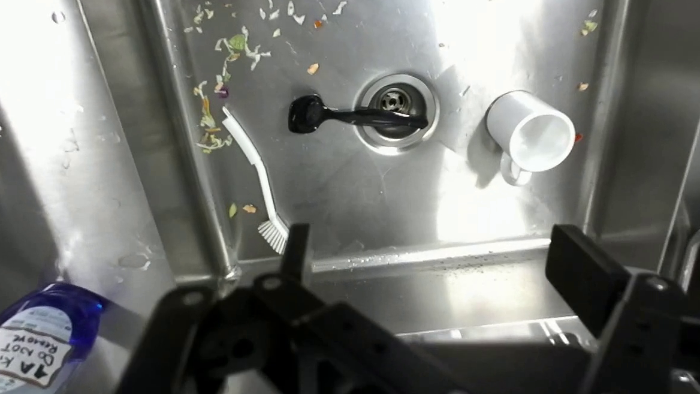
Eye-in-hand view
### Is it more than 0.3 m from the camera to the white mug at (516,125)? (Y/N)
Y

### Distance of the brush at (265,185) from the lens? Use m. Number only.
0.687

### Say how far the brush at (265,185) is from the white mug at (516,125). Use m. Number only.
0.377

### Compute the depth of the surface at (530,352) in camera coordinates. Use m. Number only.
0.094

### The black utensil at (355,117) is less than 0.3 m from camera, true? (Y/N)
N

